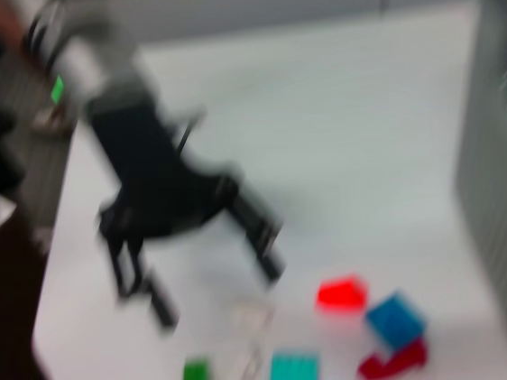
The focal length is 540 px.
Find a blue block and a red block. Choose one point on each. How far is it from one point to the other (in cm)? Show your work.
Blue block: pixel (398, 325), depth ≈ 39.6 cm
Red block: pixel (346, 293), depth ≈ 42.8 cm
Offset in the image plane ≈ 3.6 cm
Depth offset = 42.8 - 39.6 = 3.2 cm
Total distance = √(offset in the image plane² + depth offset²) = √(3.6² + 3.2²) = 4.8 cm
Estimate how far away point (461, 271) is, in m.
0.434
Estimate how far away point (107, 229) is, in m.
0.341
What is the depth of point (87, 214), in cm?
51.4
